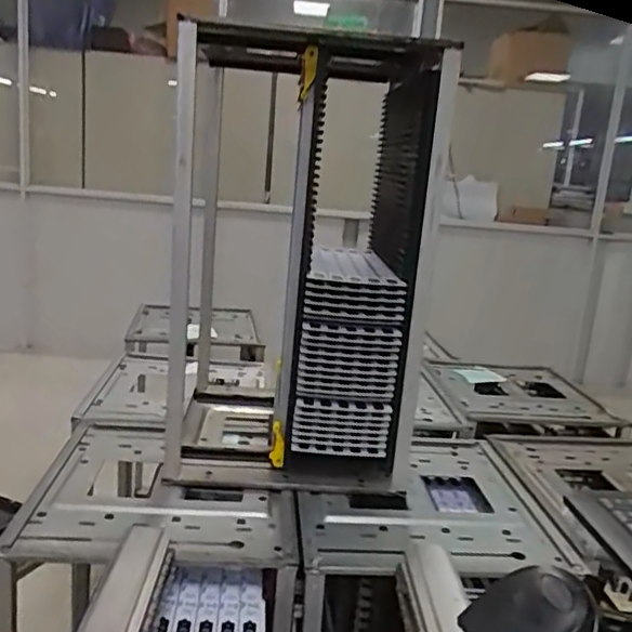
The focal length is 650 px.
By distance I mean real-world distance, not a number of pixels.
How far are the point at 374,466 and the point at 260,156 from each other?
7.309ft

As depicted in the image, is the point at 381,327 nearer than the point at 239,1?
Yes

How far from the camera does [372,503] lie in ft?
2.738

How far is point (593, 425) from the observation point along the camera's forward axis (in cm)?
121.6

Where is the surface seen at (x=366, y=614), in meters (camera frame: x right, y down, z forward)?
(0.091, 0.538, 1.169)

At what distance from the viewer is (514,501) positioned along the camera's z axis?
0.876m

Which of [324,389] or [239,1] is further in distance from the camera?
[239,1]

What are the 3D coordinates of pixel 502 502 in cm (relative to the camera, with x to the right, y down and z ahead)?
(25.1, 25.1, 87.2)

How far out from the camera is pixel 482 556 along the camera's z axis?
2.441 feet

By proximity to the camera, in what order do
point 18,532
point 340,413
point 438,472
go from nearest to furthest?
point 18,532, point 340,413, point 438,472

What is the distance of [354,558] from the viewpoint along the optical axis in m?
0.716

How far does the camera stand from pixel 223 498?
821mm

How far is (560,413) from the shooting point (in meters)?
1.250

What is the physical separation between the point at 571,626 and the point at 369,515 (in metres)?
0.432

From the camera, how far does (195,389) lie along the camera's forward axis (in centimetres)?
113.0

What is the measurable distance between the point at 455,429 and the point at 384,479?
301 mm

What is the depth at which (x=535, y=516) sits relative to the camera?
0.831 metres

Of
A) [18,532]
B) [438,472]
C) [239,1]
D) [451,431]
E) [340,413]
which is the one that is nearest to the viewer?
[18,532]

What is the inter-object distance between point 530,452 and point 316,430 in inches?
16.21

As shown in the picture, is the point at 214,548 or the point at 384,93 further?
the point at 384,93

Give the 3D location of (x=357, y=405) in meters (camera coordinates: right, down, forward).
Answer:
(0.052, 0.112, 0.811)

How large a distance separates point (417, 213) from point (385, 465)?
33.7 cm

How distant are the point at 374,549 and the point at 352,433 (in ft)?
0.470
